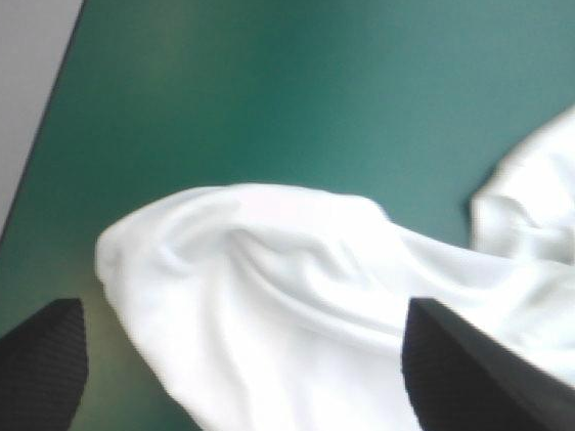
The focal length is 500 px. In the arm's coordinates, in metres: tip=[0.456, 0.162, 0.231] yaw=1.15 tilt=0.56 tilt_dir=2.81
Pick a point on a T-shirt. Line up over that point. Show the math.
T-shirt: at (267, 308)
Where the gripper would land: (263, 314)
Gap right in the picture ≈ 0.002 m
Gap up in the picture ≈ 0.003 m
Picture right, in the arm's axes = (cos(yaw), sin(yaw)) = (cos(1.15), sin(1.15)) = (0.408, 0.913)
Picture up, in the arm's axes = (-sin(yaw), cos(yaw)) = (-0.913, 0.408)
Move = gap right * picture right + gap up * picture up = 0.002 * (0.408, 0.913) + 0.003 * (-0.913, 0.408) = (-0.002, 0.003) m
Target = tip + move = (0.456, 0.162) + (-0.002, 0.003) = (0.454, 0.165) m
Length of the move = sqrt((-0.002)^2 + 0.003^2) = 0.004 m
Lined up before the move (within 0.02 m)? 0.004 < 0.02, so yes
